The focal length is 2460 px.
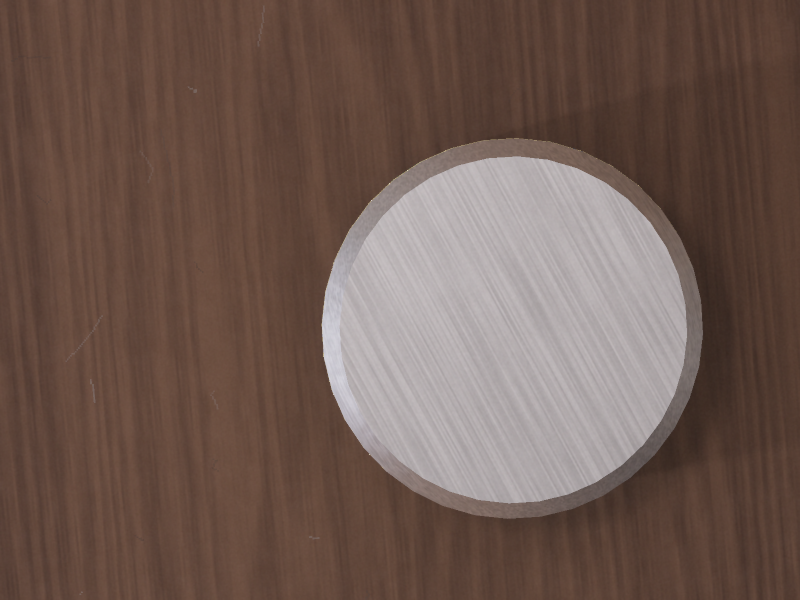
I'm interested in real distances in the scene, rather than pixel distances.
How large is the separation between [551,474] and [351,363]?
51 mm

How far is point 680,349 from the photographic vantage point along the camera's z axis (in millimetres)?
544

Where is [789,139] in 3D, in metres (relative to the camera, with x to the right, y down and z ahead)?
(0.091, -0.038, 0.577)

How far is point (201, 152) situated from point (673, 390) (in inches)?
4.90

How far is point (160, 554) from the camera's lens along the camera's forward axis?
58.1cm

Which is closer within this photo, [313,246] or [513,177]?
[513,177]

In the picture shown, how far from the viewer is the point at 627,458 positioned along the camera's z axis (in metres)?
0.545

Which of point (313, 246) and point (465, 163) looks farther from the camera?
point (313, 246)

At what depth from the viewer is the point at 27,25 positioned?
0.575 m

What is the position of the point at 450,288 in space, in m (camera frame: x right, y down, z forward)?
(0.011, -0.003, 0.543)

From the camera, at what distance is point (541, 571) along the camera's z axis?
22.91 inches

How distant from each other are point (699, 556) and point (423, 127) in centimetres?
12.1

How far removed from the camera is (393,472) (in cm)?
54.9

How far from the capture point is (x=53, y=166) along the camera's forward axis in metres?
0.577

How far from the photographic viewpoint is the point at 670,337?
21.42 inches

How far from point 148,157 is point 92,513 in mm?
85
